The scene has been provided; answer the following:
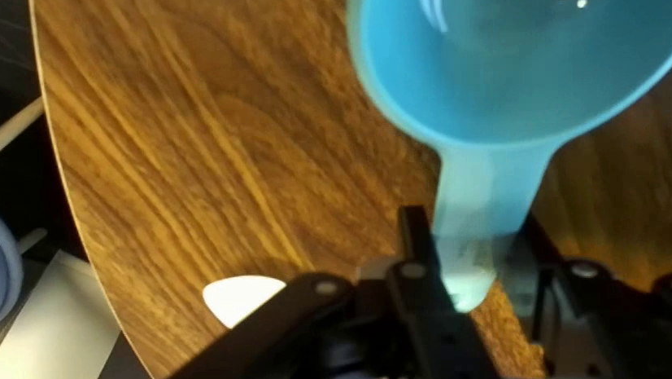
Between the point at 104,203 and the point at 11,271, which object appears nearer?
the point at 104,203

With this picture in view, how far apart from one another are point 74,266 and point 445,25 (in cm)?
202.6

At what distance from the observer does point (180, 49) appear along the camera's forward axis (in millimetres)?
166

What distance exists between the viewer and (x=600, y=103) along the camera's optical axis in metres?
0.12

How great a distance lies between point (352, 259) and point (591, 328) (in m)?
0.12

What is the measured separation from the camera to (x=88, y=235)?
0.724 ft

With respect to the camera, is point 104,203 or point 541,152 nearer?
point 541,152

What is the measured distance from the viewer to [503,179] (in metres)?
0.14

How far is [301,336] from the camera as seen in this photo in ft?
0.35

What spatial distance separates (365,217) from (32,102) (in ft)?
4.87

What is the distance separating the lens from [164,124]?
0.604 feet

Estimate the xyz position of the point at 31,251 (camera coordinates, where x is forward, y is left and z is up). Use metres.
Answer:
(1.909, 0.955, -0.194)

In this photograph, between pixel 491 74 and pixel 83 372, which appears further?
pixel 83 372

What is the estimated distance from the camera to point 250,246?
0.698 ft

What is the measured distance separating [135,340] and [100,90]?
125mm

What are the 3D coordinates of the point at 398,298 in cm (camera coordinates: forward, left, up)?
(11.8, -1.2, -2.2)

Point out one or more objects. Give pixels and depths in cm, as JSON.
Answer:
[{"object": "scoop", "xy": [504, 99], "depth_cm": 13.0}]

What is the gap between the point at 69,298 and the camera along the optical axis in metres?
1.87
